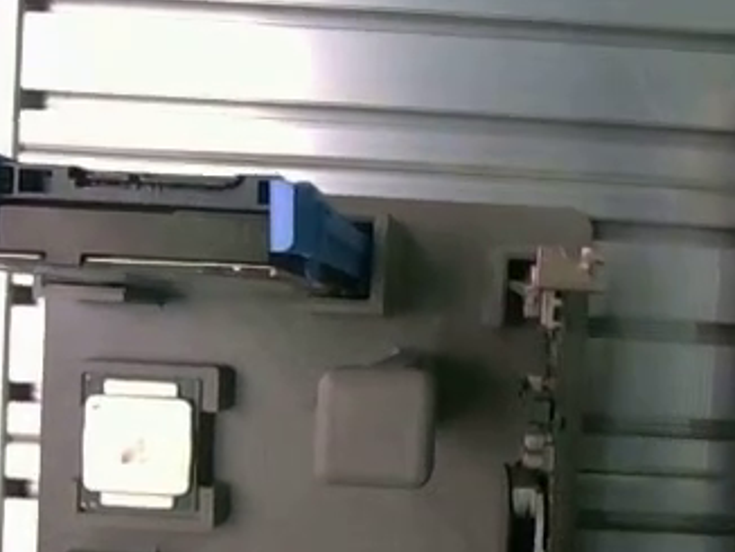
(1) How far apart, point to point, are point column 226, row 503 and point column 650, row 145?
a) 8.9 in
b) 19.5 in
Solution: a
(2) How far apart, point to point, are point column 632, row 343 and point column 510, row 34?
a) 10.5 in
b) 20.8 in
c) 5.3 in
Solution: c
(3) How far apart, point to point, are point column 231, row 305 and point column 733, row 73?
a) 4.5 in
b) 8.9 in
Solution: b
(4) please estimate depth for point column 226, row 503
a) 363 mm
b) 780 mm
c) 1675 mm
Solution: a
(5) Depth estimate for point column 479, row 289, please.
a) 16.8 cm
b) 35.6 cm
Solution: b
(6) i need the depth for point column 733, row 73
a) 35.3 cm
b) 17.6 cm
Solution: a
